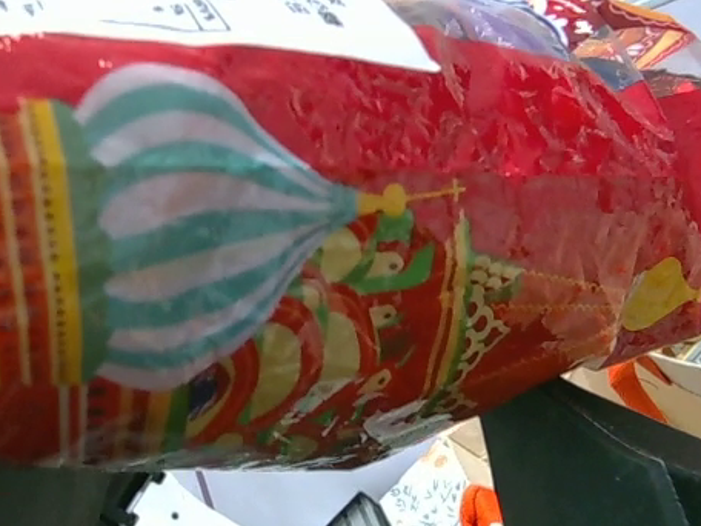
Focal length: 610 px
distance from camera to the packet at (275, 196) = 6 centimetres
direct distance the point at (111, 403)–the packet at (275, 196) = 3 centimetres
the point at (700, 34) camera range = 79 centimetres
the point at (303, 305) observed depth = 7 centimetres
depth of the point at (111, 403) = 6 centimetres
